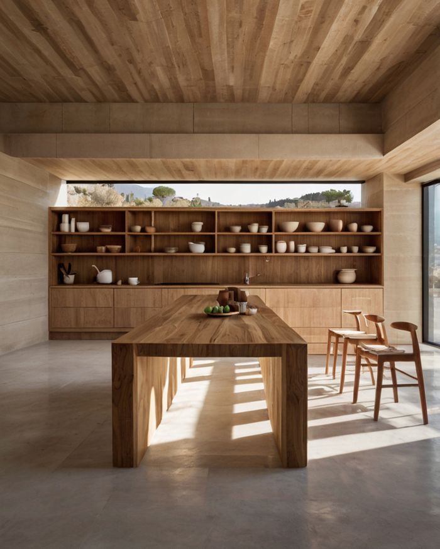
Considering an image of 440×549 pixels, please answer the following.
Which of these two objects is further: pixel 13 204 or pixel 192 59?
pixel 13 204

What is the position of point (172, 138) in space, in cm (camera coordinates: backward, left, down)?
(-608, 63, -182)

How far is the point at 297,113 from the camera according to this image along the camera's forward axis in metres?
6.13

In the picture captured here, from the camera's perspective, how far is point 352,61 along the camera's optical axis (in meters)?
4.79

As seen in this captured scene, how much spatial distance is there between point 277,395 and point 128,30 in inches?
137

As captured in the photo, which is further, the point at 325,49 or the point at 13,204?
the point at 13,204

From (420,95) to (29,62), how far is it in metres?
4.13

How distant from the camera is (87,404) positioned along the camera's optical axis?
150 inches

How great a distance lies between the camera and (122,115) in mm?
6137

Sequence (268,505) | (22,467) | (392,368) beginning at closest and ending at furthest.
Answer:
(268,505) → (22,467) → (392,368)

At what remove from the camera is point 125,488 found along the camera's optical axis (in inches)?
91.1

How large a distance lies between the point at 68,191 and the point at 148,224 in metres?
1.57

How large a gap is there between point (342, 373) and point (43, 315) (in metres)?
4.79

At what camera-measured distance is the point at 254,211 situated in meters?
7.49

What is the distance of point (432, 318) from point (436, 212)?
158 centimetres

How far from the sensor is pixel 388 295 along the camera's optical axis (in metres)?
6.98

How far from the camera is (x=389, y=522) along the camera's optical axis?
6.55 feet

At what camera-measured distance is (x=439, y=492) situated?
2.29 meters

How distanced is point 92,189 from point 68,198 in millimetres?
470

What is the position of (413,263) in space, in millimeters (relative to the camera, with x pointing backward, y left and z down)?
(-6996, -2983, -164)

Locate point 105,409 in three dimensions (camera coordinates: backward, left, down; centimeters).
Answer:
(-367, 93, 109)

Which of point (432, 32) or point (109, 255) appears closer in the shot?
point (432, 32)

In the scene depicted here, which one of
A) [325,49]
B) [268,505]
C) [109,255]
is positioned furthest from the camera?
[109,255]
